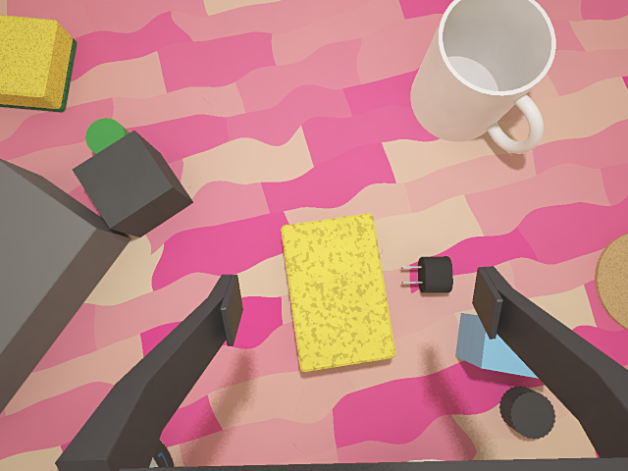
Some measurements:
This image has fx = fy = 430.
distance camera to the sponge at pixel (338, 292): 32.9 centimeters
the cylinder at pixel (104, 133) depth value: 35.5 centimeters
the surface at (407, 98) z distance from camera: 39.1 centimeters
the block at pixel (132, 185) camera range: 32.6 centimeters
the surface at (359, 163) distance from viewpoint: 38.4 centimeters
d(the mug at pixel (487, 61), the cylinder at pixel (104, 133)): 33.8 centimeters
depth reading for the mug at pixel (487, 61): 38.2 centimeters
